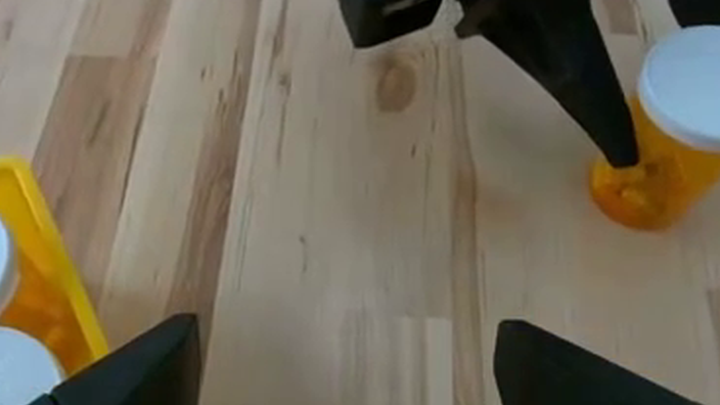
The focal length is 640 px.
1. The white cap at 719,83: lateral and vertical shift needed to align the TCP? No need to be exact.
The move is 12 cm right and 3 cm up.
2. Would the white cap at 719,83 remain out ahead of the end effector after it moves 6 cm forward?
Yes.
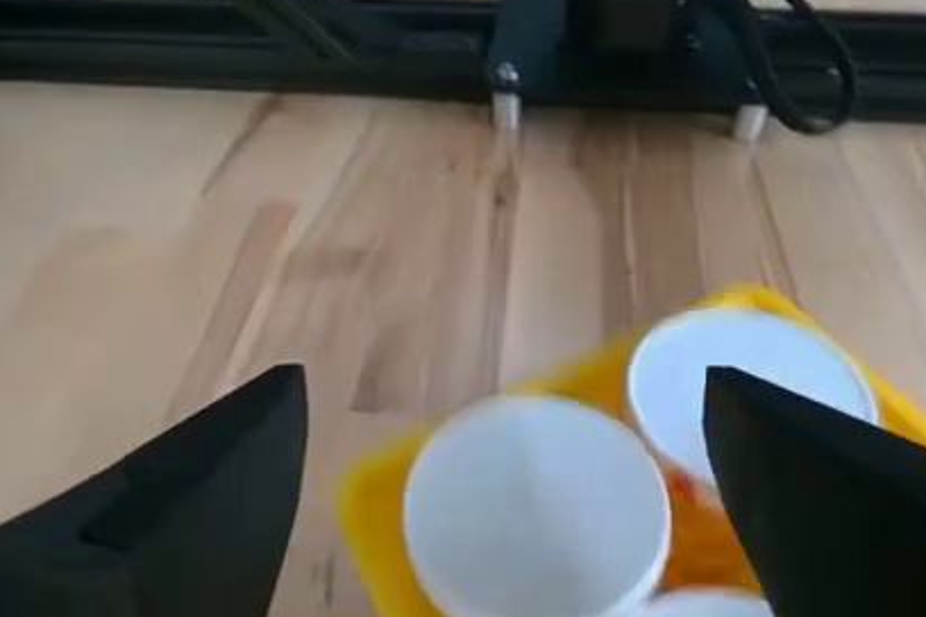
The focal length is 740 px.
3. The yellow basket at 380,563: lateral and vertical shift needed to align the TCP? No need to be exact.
The move is 2 cm left and 4 cm down.
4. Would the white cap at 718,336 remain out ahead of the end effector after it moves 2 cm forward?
Yes.
